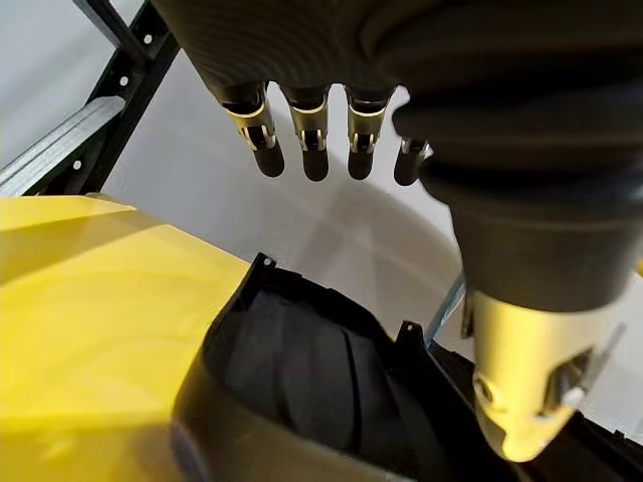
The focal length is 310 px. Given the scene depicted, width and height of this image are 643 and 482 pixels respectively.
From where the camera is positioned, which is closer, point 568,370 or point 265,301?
point 568,370

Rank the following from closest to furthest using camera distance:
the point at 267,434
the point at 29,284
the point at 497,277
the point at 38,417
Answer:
the point at 497,277 → the point at 267,434 → the point at 38,417 → the point at 29,284

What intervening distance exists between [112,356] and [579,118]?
229mm

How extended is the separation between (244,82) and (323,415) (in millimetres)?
159

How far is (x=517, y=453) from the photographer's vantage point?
10.1 cm

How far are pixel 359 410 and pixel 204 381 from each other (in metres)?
0.104

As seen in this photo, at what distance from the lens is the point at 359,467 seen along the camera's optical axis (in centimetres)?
10.1

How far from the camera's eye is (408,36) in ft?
0.175

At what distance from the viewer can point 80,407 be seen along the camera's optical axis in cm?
15.6

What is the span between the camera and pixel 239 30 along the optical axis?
0.231 feet

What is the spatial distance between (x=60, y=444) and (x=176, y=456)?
0.051m

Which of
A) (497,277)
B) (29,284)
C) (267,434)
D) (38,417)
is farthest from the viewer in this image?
(29,284)

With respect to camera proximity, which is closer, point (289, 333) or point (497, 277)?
point (497, 277)

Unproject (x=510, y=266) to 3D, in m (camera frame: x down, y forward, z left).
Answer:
(0.002, 0.067, -0.039)

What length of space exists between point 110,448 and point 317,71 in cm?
18.1

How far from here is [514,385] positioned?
8.6 cm

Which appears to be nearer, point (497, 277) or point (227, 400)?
point (497, 277)

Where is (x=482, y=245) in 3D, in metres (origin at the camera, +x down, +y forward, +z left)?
(-0.003, 0.069, -0.034)

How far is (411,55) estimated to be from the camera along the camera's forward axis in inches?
2.17

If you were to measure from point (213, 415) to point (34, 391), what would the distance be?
0.114m

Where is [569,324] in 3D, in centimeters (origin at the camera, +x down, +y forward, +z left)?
(1.5, 7.0, -5.4)

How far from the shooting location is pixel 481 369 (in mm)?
92

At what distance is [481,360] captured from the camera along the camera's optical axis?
3.58 inches
